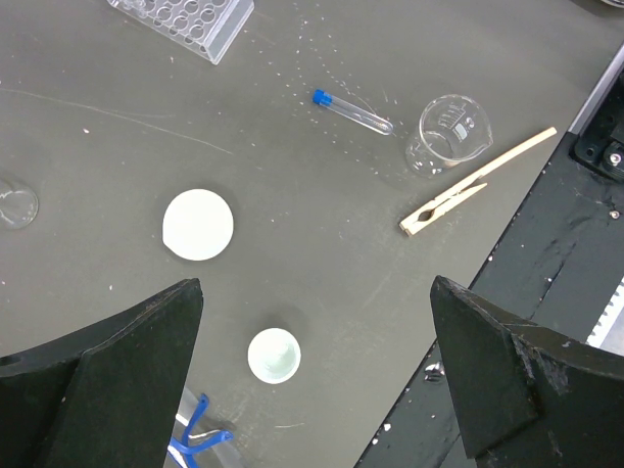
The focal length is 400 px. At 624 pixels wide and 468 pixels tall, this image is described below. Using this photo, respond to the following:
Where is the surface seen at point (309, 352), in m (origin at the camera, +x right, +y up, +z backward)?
(-0.002, -0.111, -0.375)

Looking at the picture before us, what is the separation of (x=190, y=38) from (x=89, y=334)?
0.377 metres

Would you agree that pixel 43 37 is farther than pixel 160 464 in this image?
Yes

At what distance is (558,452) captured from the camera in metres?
0.071

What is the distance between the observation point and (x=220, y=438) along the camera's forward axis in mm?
354

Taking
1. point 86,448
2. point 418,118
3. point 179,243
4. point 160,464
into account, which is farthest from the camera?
point 418,118

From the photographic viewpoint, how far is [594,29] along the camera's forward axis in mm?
407

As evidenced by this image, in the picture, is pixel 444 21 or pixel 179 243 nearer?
pixel 179 243

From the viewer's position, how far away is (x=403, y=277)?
382 millimetres

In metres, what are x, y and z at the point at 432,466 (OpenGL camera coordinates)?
(0.110, -0.213, -0.360)

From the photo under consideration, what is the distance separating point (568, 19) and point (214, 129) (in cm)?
37.9

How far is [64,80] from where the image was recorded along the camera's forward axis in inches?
16.08

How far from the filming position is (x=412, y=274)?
1.253 feet

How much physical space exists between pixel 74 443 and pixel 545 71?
0.480 m

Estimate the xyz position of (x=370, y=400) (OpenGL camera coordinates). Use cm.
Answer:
(5.4, -15.5, -36.9)

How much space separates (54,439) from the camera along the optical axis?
6.8cm

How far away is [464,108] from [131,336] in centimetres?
33.8

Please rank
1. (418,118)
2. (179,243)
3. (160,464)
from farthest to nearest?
1. (418,118)
2. (179,243)
3. (160,464)

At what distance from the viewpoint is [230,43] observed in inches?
16.07

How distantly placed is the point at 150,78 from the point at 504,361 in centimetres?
42.4

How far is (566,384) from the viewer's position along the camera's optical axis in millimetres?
67

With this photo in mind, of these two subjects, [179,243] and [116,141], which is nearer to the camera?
[179,243]

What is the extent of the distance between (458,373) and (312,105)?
0.332 metres
